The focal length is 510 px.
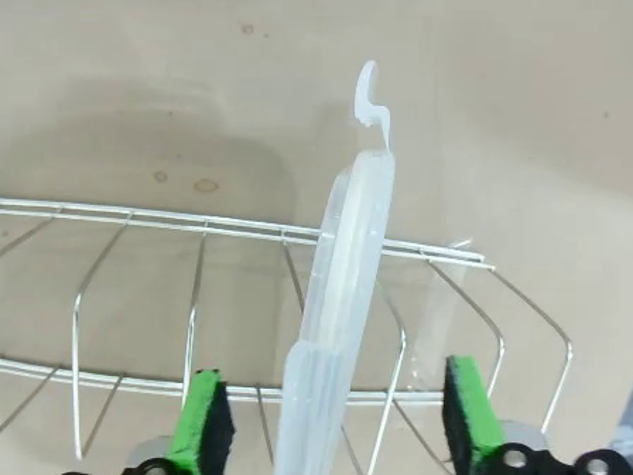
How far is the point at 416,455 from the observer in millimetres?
301

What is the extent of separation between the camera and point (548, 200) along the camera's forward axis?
275 millimetres

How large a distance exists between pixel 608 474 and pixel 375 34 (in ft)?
0.712

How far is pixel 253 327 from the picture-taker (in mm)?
265

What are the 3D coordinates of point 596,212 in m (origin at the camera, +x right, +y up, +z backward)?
(0.171, 0.017, -0.282)

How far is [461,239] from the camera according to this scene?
0.273 m

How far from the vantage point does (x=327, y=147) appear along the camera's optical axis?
25.0 cm

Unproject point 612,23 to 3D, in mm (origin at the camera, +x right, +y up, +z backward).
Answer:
(176, 132, -255)

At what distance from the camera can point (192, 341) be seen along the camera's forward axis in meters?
0.259

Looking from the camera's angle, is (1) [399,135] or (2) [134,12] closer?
(2) [134,12]

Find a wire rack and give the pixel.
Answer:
(160,330)

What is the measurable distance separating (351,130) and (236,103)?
5.7 cm

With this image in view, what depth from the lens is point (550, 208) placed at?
276 millimetres

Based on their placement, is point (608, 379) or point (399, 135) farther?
point (608, 379)

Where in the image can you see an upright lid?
(335, 345)

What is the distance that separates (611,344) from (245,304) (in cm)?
24.6

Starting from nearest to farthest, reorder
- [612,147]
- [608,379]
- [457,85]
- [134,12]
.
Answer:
[134,12] → [457,85] → [612,147] → [608,379]

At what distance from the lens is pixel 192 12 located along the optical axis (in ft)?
0.738

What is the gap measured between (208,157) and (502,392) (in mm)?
225
